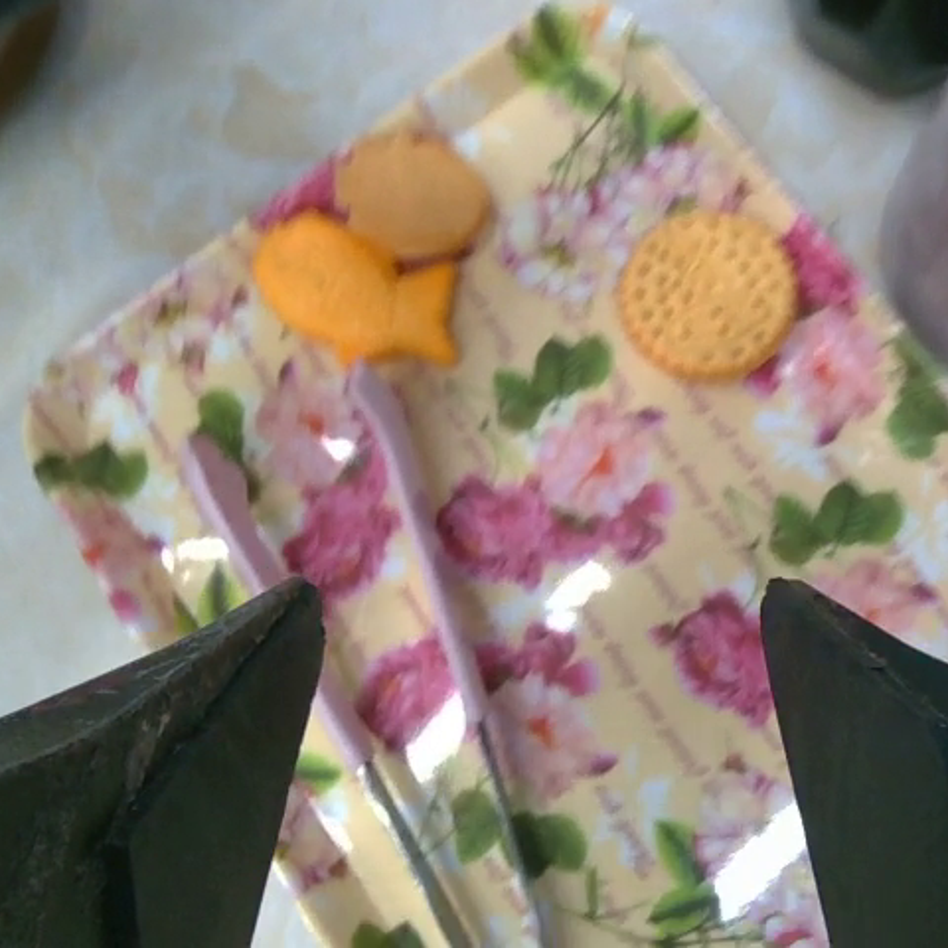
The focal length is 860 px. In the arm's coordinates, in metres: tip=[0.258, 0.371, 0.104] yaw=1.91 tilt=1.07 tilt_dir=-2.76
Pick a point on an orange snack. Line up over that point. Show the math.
Orange snack: at (374, 311)
Going straight down, the gripper lands at: (575, 618)
Offset right in the image ≈ -0.053 m
Offset up in the image ≈ 0.081 m
Image right, in the arm's axes = (cos(yaw), sin(yaw)) = (cos(1.91), sin(1.91)) = (-0.333, 0.943)
Image up, in the arm's axes = (-sin(yaw), cos(yaw)) = (-0.943, -0.333)
Move = offset right · image right + offset up · image up = -0.053 · (-0.333, 0.943) + 0.081 · (-0.943, -0.333) = (-0.059, -0.077) m
New position = tip + move = (0.258, 0.371) + (-0.059, -0.077) = (0.199, 0.294) m
Length of the move = √((-0.059)² + (-0.077)²) = 0.097 m
Lined up before the move (within 0.02 m)? 0.097 ≥ 0.02, so no
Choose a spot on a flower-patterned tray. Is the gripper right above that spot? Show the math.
Flower-patterned tray: at (640, 492)
Going straight down, the gripper lands at: (575, 618)
Offset right in the image ≈ 0.018 m
Offset up in the image ≈ 0.033 m
Image right, in the arm's axes = (cos(yaw), sin(yaw)) = (cos(1.91), sin(1.91)) = (-0.333, 0.943)
Image up, in the arm's axes = (-sin(yaw), cos(yaw)) = (-0.943, -0.333)
Move = offset right · image right + offset up · image up = 0.018 · (-0.333, 0.943) + 0.033 · (-0.943, -0.333) = (-0.037, 0.006) m
New position = tip + move = (0.258, 0.371) + (-0.037, 0.006) = (0.221, 0.377) m
Length of the move = √((-0.037)² + 0.006²) = 0.037 m
Lined up (within 0.02 m)? 0.037 ≥ 0.02, so no
